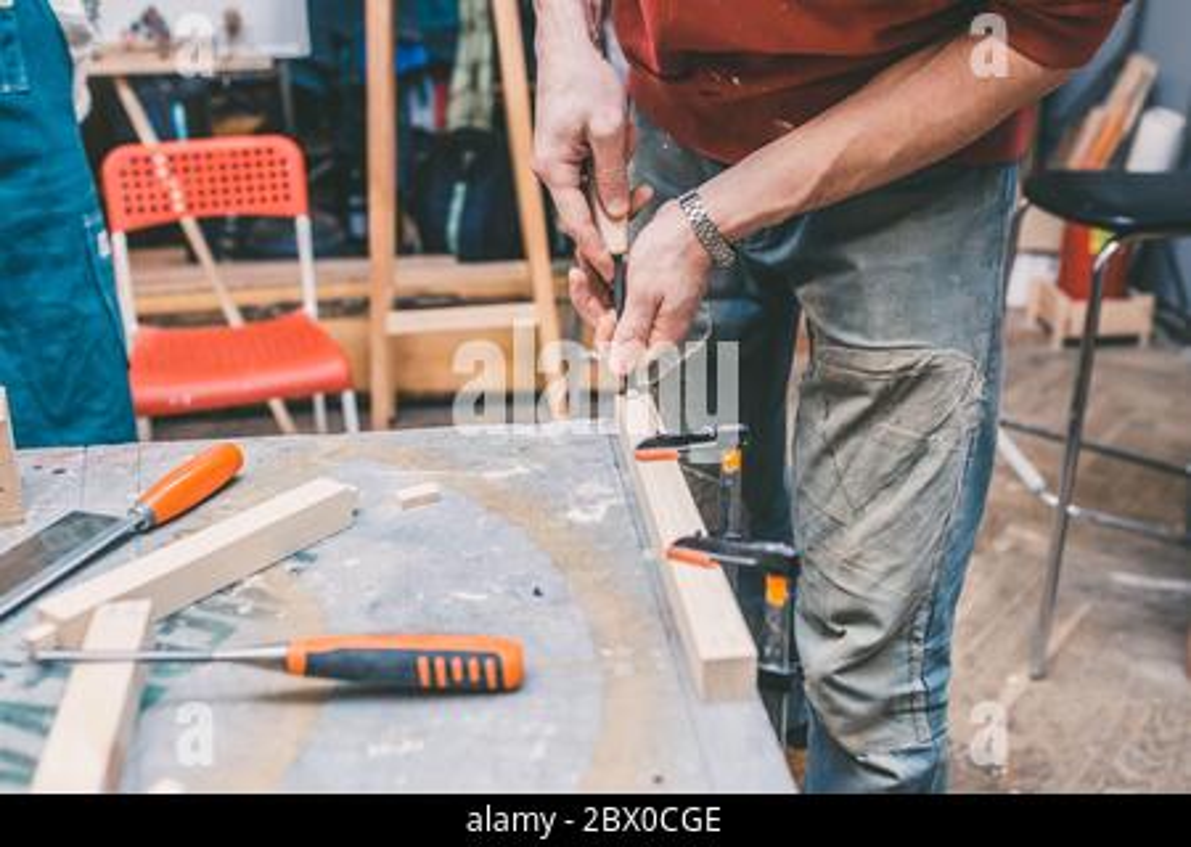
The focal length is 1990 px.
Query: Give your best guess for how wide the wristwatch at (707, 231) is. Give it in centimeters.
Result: 1.6
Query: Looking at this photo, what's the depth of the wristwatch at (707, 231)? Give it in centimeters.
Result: 149.4
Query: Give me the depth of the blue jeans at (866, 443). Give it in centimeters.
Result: 158.0
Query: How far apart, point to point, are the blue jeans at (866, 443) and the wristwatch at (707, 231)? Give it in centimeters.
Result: 22.4
